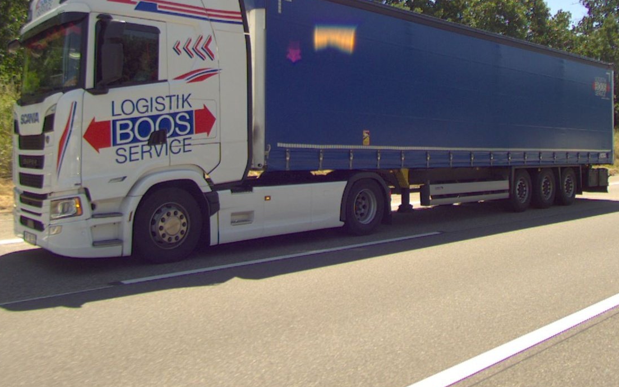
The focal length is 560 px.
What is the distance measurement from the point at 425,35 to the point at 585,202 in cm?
790

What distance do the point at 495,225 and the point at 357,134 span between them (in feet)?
11.1

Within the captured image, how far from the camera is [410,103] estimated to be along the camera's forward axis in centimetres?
1034

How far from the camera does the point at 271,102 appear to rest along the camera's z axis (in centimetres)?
810

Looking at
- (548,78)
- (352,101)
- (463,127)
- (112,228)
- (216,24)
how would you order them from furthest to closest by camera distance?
(548,78), (463,127), (352,101), (216,24), (112,228)

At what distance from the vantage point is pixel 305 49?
8.51 m

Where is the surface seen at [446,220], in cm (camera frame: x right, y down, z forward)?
(279, 52, 1159)

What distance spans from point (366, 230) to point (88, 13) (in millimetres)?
5685

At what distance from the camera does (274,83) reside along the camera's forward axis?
26.7ft

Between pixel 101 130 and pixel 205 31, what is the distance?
1929mm

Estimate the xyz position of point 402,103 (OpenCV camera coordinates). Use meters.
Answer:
(1.70, -1.59, 10.18)

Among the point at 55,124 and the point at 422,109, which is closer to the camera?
the point at 55,124

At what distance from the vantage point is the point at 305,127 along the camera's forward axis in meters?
8.60

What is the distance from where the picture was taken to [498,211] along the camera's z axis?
43.3 feet

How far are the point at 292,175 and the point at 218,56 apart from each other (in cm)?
314

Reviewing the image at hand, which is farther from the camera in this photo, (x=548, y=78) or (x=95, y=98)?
(x=548, y=78)

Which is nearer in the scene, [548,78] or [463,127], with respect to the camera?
[463,127]

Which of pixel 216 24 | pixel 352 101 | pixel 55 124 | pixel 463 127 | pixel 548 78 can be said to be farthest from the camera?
pixel 548 78

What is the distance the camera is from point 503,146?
1266 cm

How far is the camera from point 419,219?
11.8 m

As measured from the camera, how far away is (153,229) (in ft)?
23.7

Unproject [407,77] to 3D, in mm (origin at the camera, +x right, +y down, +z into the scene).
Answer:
(1827, -2084, 10281)

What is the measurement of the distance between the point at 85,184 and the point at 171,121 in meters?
1.36
